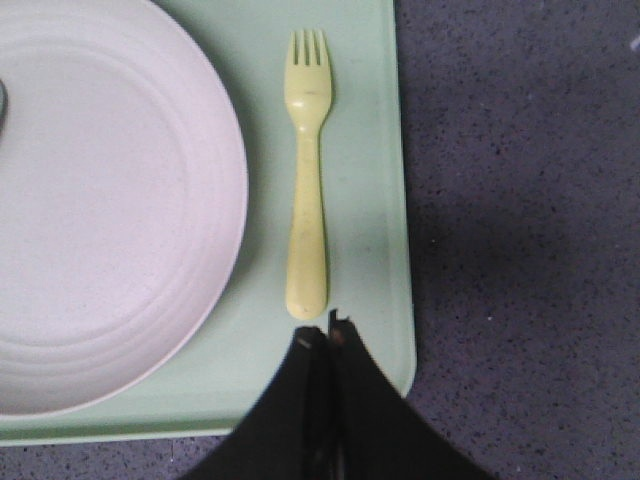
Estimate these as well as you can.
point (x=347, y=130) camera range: 10.8in.
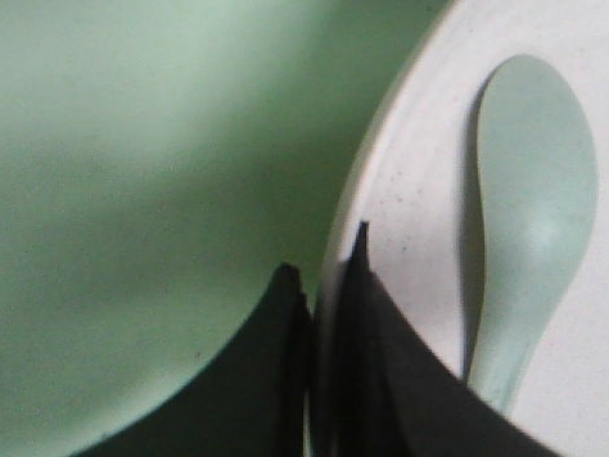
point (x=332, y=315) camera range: 4.5in.
